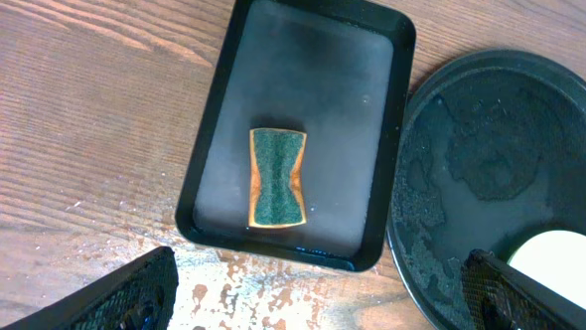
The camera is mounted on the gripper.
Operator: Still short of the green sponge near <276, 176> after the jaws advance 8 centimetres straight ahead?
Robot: yes
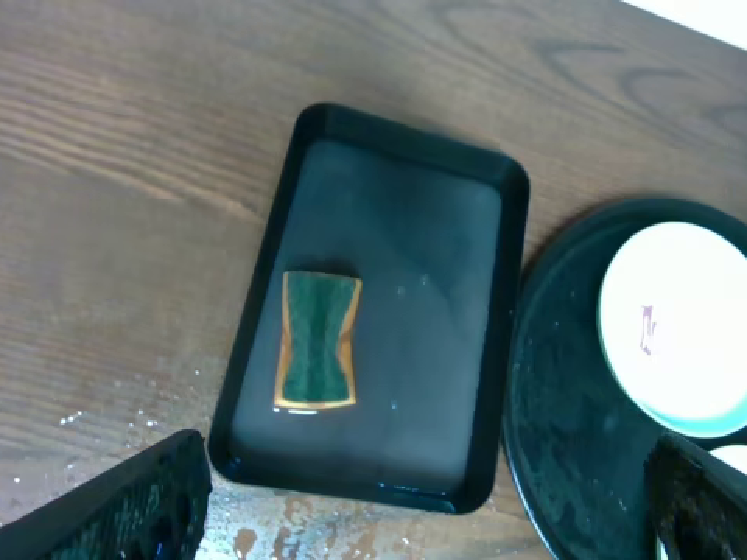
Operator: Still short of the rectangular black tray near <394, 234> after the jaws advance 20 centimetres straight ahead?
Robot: yes
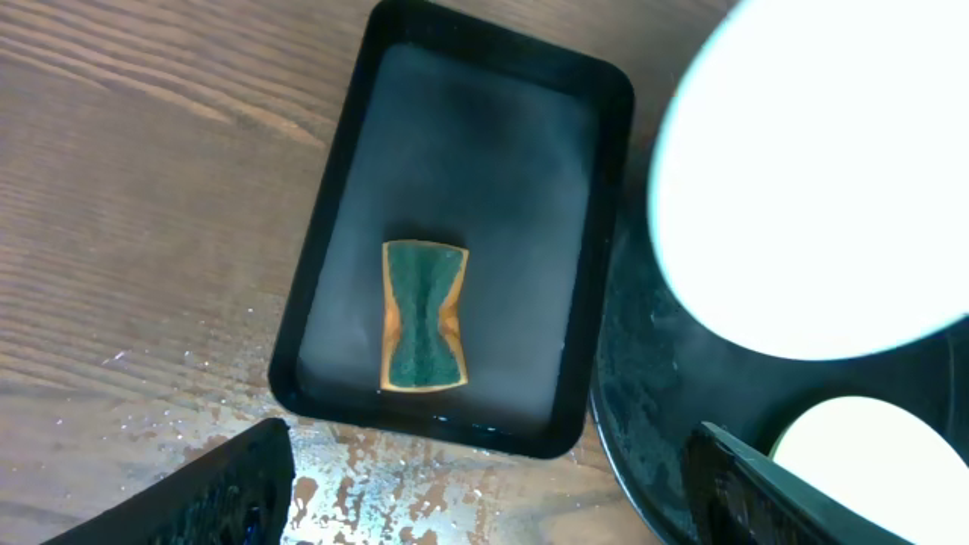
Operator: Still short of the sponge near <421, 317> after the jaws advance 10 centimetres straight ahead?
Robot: yes
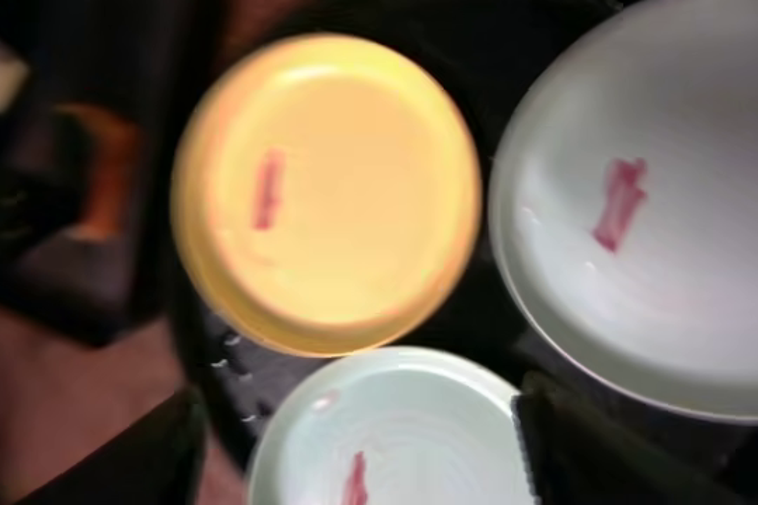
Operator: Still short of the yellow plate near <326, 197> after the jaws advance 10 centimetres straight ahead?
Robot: yes
